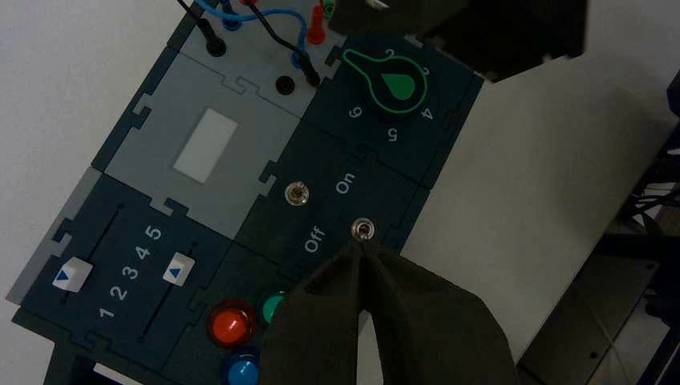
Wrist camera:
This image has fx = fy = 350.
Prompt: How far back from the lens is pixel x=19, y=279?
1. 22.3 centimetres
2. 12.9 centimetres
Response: 1

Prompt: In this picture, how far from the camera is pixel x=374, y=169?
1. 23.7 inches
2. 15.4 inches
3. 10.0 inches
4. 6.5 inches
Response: 3

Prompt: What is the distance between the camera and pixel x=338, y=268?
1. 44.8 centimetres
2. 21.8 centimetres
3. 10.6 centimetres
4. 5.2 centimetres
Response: 3

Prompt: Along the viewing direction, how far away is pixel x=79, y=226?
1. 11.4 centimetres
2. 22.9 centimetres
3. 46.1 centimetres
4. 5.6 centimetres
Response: 2

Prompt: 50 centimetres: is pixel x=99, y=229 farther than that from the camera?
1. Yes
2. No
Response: 2

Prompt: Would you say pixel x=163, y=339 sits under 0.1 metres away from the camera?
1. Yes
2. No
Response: 2

